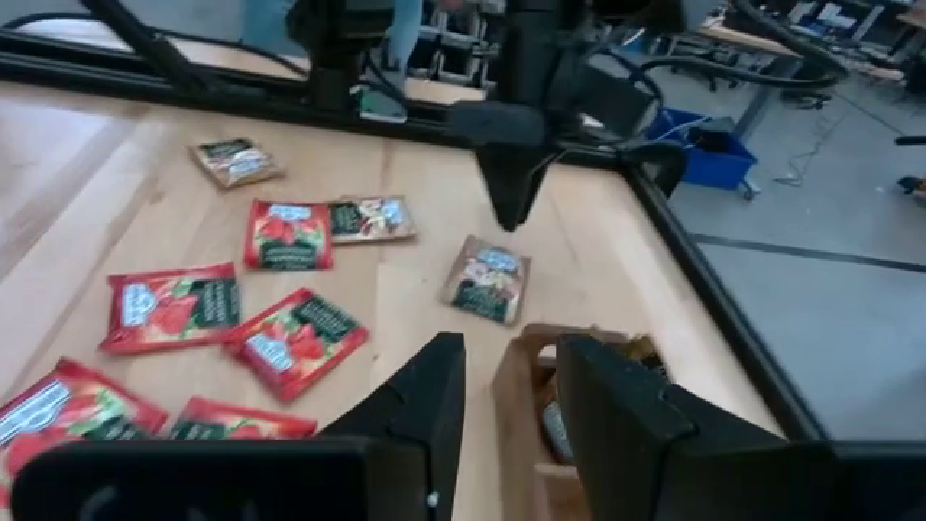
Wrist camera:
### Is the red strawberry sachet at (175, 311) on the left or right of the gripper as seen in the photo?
left

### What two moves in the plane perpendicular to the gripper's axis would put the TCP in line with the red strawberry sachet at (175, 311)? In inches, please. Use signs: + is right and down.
-7.7, 3.1

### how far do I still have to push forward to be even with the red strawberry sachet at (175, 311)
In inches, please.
6.7

